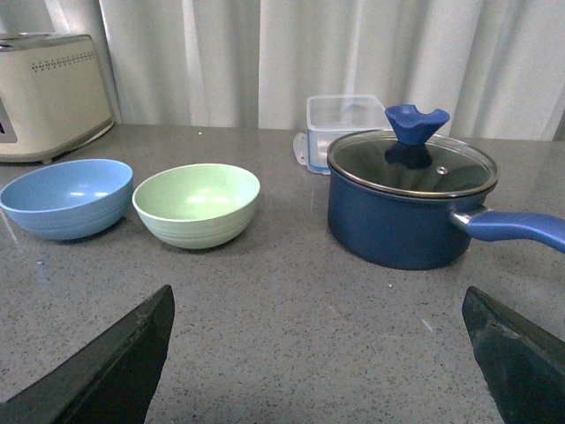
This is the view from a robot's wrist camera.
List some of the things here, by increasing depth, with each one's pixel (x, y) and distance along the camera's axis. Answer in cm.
- dark blue pot: [386, 230], 32.9 cm
- light green bowl: [206, 205], 43.7 cm
- light blue bowl: [78, 199], 44.6 cm
- cream toaster: [54, 101], 56.9 cm
- white curtain: [497, 66], 65.4 cm
- clear plastic container: [329, 117], 71.5 cm

